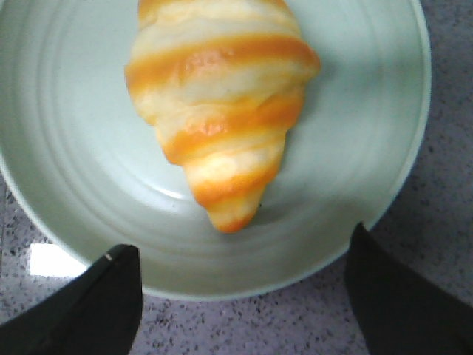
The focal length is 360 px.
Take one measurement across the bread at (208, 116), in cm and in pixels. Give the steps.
Real span: about 6.5 cm
Edge pixels: (140, 116), (298, 116)
Span in pixels = 298 - 140 = 158 px
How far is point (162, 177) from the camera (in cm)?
17.4
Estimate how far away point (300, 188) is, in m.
0.17
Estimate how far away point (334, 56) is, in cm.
17.5
